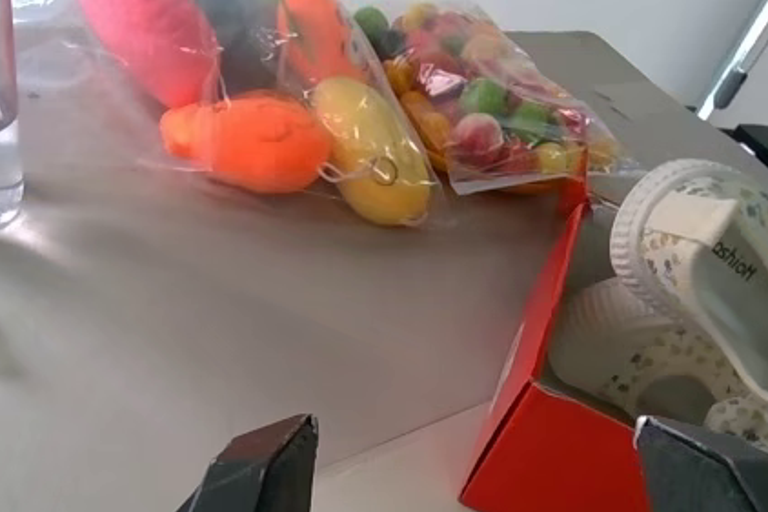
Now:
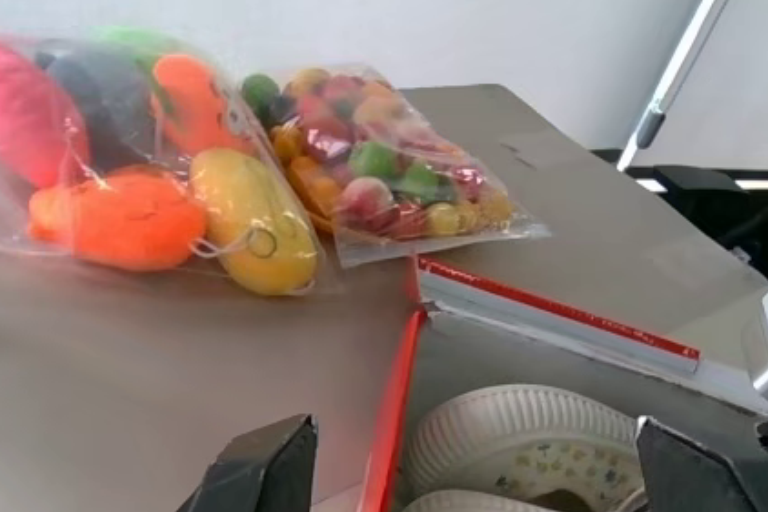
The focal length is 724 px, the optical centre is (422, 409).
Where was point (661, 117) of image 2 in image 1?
[742, 77]
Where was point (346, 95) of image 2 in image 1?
[456, 32]
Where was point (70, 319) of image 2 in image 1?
[202, 234]
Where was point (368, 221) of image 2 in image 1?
[480, 156]
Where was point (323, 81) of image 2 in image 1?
[433, 16]
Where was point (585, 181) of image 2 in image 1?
[679, 132]
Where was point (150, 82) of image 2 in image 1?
[280, 7]
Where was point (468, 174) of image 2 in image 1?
[576, 114]
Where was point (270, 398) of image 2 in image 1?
[391, 320]
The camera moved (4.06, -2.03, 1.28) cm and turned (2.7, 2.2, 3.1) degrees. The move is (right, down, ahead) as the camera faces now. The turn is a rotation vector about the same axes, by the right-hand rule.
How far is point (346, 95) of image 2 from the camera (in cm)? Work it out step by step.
Match in image 1: (456, 32)
Lens distortion: small
With the camera's turn undone = (456, 32) rotated by (-2.7, -2.2, -3.1) degrees = (409, 74)
Shift in x = 409 - 346 = 63 px
Pixels from centre = 409 - 422 = -13 px
Depth = (focal length × move right - pixels from centre × move ahead) / shift = (724 × 4.06 - (-13) × 1.28) / 63 = (2939.44 - (-16.64)) / 63 = 2956.08 / 63 = 46.9 cm
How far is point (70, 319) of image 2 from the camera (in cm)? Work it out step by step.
Match in image 1: (202, 234)
Lens distortion: small
With the camera's turn undone = (202, 234) rotated by (-2.7, -2.2, -3.1) degrees = (165, 281)
Shift in x = 165 - 70 = 95 px
Pixels from centre = 165 - 422 = -257 px
Depth = (focal length × move right - pixels from centre × move ahead) / shift = (724 × 4.06 - (-257) × 1.28) / 95 = (2939.44 - (-328.96)) / 95 = 3268.4 / 95 = 34.4 cm
